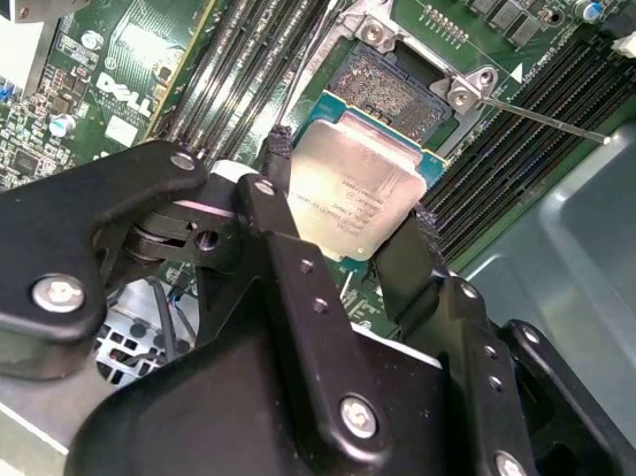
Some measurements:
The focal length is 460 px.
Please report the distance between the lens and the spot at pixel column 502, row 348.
9.8 cm, roughly.
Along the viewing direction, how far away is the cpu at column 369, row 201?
It's roughly 14.6 cm from the lens.
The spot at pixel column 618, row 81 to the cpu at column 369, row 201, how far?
12.8 cm
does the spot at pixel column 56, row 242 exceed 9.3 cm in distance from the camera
No
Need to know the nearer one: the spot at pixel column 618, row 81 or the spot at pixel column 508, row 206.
The spot at pixel column 618, row 81 is closer.
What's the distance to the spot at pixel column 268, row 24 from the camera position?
The camera is 18.3 cm from the spot at pixel column 268, row 24.
